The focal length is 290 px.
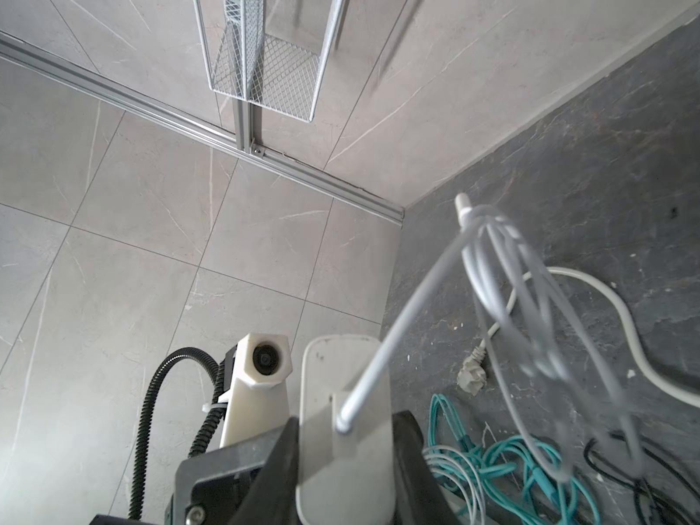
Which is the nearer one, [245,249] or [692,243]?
[692,243]

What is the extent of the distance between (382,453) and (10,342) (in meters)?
0.793

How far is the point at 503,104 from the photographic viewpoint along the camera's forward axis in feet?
1.398

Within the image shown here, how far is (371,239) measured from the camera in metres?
0.799

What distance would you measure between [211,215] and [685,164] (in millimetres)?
738

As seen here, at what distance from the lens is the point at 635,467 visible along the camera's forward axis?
0.679 feet

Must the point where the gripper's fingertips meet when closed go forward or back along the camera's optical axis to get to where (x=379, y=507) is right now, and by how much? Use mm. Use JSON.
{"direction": "back", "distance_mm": 19}

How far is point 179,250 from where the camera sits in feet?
2.133

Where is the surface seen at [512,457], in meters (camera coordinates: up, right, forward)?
(-0.183, 0.164, 0.297)

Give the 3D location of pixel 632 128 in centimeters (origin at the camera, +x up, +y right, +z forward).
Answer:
(11.9, 26.7, 27.9)

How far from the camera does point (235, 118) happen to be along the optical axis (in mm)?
580

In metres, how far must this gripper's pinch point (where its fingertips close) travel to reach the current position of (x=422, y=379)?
0.415

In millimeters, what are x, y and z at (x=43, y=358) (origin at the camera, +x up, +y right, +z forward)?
(-170, -580, 552)

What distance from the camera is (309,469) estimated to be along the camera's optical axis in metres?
0.078

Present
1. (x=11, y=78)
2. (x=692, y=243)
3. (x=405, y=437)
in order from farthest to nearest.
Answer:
(x=11, y=78) > (x=692, y=243) > (x=405, y=437)

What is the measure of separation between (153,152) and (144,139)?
3.4cm

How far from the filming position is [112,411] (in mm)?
575

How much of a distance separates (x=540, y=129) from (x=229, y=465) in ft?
1.549

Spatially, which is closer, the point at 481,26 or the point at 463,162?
the point at 481,26

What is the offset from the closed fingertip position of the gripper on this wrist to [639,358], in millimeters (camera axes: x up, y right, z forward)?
(-16, 214, 122)

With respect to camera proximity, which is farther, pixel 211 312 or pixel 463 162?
pixel 211 312

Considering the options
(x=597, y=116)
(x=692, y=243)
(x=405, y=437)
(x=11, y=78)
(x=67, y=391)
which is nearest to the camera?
(x=405, y=437)

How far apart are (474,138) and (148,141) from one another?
0.688m

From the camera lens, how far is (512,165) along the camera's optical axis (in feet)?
1.381

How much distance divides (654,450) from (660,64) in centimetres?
31.0

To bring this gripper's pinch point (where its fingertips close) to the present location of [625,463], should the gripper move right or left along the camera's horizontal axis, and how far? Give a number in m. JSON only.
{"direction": "right", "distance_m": 0.200}

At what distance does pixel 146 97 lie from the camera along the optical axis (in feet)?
2.121
